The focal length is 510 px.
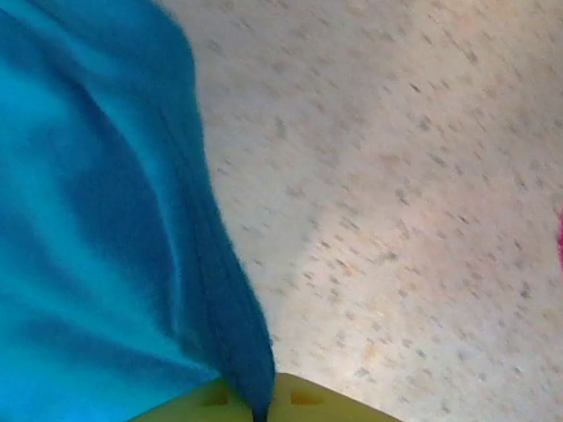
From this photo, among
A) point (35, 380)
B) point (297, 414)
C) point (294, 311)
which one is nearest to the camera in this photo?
point (297, 414)

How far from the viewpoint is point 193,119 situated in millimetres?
186

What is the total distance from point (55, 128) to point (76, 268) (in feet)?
0.161

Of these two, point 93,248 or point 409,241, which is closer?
point 93,248

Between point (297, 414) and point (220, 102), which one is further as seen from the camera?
point (220, 102)

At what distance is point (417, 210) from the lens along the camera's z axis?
20.2 centimetres

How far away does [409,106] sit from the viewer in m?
0.204

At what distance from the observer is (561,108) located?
21.6 centimetres

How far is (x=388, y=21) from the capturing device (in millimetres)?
205

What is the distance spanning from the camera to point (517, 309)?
20.6 cm

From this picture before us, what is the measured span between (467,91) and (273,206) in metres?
0.093

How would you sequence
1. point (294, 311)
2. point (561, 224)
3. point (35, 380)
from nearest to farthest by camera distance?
point (35, 380) → point (294, 311) → point (561, 224)

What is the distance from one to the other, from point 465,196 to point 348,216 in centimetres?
4.9

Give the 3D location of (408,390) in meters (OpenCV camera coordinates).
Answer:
(0.049, 0.069, 0.195)

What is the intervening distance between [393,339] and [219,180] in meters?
0.090

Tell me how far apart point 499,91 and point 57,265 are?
0.600 feet

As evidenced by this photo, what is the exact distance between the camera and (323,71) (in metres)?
0.199

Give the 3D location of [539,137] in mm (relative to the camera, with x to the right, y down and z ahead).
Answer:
(107, -31, 213)

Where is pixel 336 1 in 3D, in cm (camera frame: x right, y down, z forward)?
(2.2, -8.3, 20.2)

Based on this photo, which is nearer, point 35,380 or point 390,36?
point 35,380

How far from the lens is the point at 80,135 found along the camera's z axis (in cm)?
16.8

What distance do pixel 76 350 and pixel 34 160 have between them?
0.213 ft

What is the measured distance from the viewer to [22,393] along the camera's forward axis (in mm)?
156
